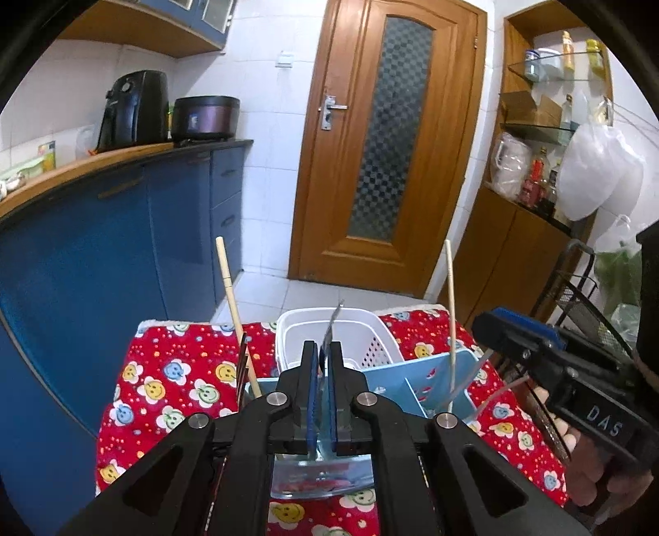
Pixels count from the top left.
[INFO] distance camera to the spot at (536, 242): 663 millimeters
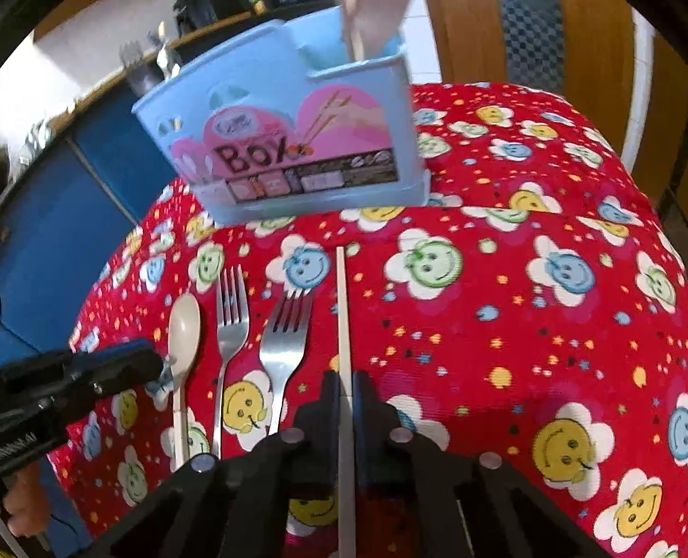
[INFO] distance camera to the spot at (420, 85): 301 millimeters
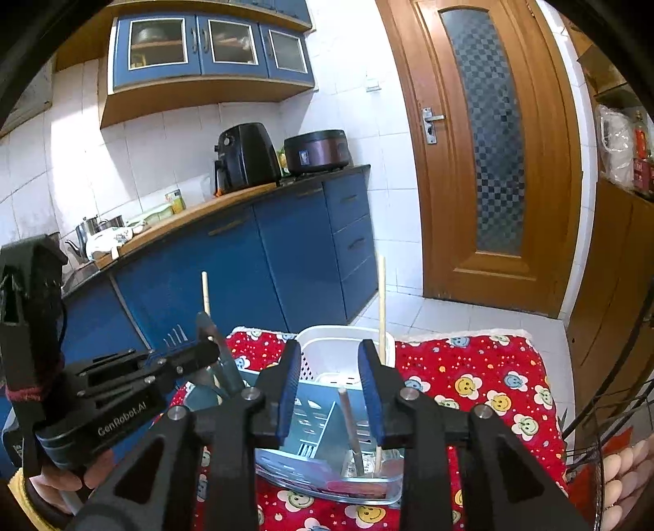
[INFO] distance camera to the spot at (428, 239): 1256 millimeters
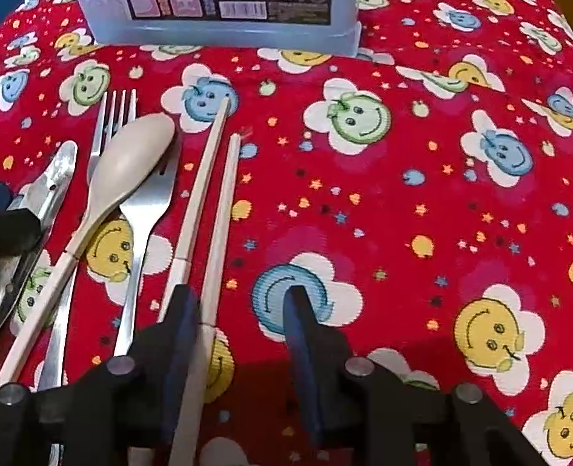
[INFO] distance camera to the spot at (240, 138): 166 millimeters
